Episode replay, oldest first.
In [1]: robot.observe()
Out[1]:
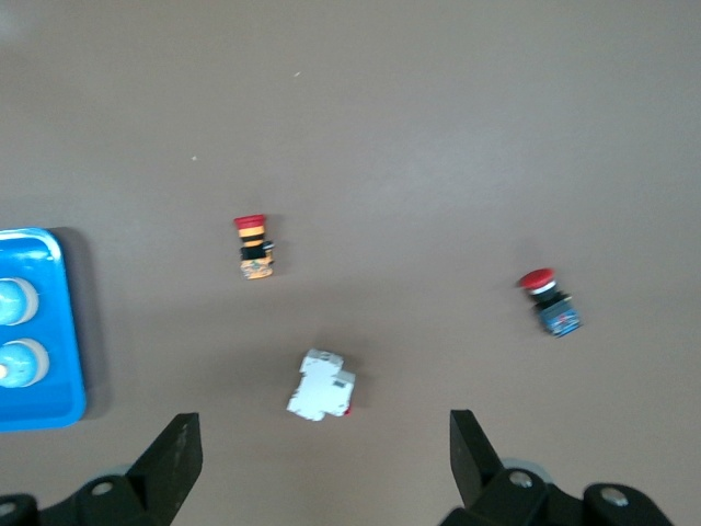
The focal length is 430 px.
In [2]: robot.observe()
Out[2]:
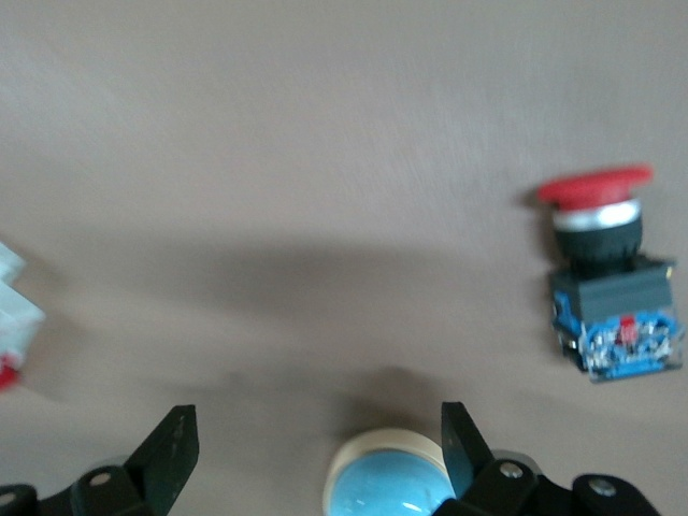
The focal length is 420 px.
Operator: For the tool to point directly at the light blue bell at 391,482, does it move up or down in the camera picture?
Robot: The gripper should go down.
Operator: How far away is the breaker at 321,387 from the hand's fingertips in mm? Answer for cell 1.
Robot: About 368 mm straight-line.
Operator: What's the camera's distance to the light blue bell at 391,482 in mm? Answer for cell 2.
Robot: Somewhere near 173 mm.
